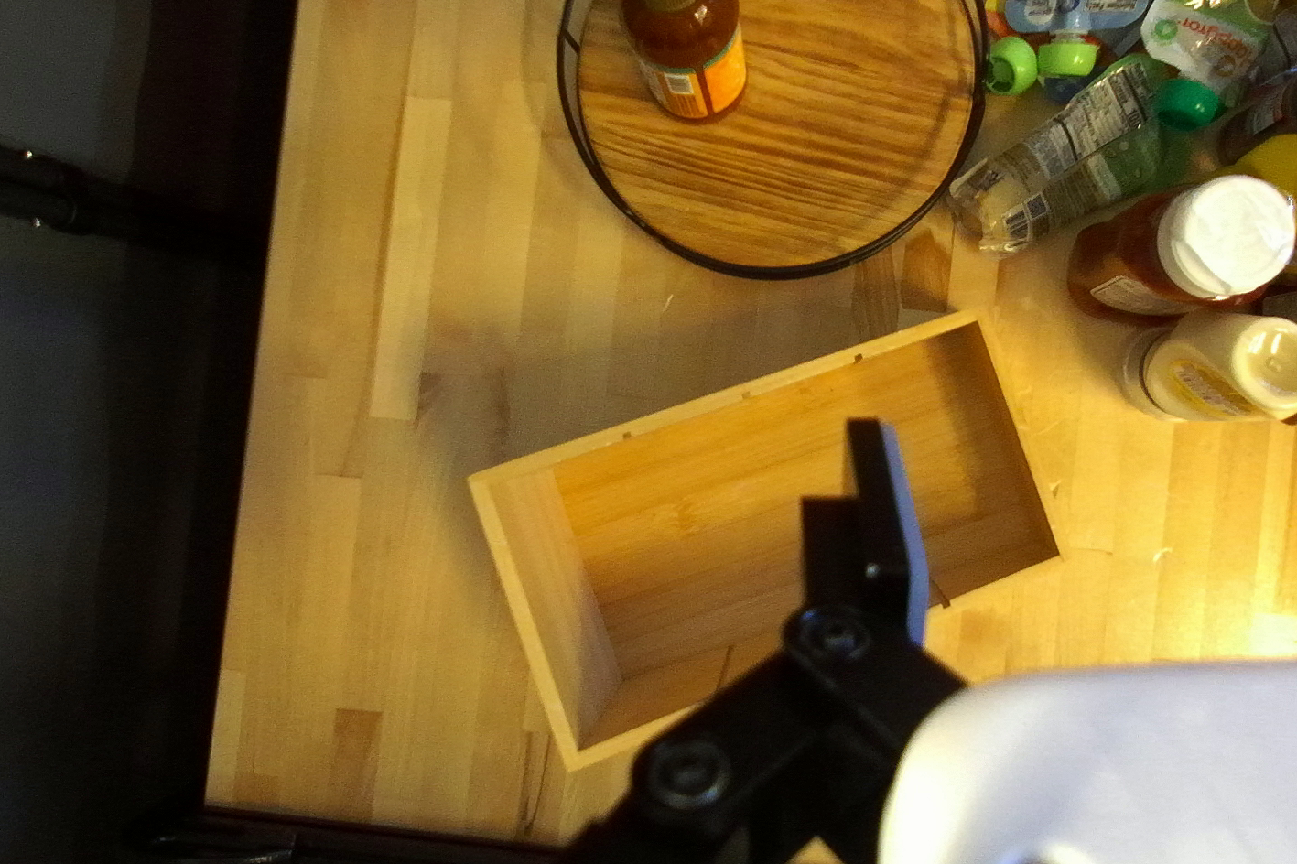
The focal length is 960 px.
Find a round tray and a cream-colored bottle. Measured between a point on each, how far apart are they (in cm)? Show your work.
Round tray: pixel (779, 189), depth ≈ 55.1 cm
Cream-colored bottle: pixel (1231, 368), depth ≈ 43.5 cm
Difference in the image plane ≈ 23.0 cm
Depth difference = 55.1 − 43.5 = 11.6 cm
Distance = √(difference in the image plane² + depth difference²) = √(23.0² + 11.6²) = 25.8 cm
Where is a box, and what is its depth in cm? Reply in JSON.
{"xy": [645, 515], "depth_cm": 56.2}
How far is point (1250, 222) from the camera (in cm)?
42.2
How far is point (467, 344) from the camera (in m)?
0.578
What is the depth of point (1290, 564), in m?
0.565
